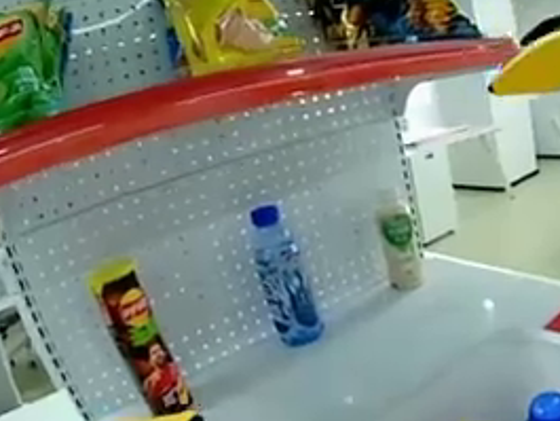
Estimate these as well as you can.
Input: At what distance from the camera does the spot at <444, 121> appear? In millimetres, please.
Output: 4387
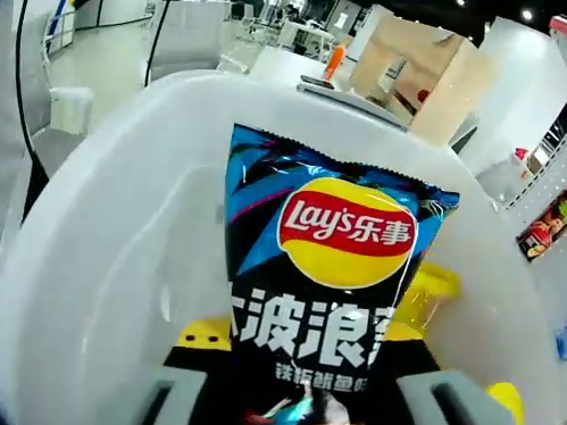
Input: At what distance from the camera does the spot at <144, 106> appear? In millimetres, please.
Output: 103
